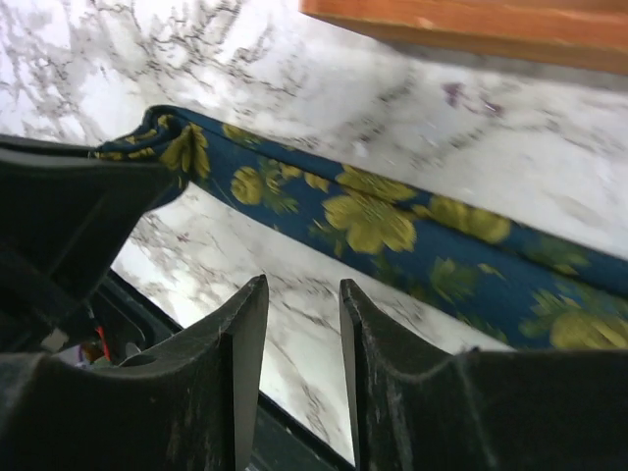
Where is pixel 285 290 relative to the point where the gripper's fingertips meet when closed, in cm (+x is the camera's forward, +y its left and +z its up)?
(7.5, 1.3, -1.1)

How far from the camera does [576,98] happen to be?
4.91 inches

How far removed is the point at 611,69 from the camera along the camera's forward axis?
0.11m

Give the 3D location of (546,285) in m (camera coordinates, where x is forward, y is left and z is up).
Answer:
(0.136, -0.081, -0.017)

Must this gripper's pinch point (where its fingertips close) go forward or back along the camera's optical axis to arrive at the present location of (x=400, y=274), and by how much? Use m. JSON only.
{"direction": "forward", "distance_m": 0.019}

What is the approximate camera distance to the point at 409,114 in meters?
0.16

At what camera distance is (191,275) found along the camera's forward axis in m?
0.28

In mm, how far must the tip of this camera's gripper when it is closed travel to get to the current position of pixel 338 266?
52

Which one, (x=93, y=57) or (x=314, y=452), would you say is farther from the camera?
(x=93, y=57)

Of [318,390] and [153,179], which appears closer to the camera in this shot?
[153,179]

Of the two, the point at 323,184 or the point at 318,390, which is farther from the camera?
the point at 318,390

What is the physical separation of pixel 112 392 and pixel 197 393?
0.088 ft

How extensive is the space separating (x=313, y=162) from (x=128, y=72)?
16.6cm

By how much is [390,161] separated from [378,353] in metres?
0.11

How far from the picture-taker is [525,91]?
132 millimetres

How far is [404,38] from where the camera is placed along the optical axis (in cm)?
13.7

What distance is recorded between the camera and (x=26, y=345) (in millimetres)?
138

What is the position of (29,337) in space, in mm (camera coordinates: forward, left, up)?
(139, 105, -36)

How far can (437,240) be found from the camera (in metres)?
0.16

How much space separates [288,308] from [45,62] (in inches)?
11.96

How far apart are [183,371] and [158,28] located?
0.777ft

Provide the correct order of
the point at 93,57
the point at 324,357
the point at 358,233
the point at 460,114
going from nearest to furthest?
the point at 460,114 → the point at 358,233 → the point at 324,357 → the point at 93,57

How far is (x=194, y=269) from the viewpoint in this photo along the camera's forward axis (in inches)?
10.67

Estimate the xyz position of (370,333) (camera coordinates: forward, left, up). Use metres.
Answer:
(0.090, -0.013, -0.022)

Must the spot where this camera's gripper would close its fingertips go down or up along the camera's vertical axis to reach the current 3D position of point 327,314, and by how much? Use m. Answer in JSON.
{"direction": "down", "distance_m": 0.022}

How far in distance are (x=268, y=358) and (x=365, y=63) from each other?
0.598 ft

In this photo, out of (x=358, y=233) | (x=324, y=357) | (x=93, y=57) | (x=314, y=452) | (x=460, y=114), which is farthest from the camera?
(x=93, y=57)
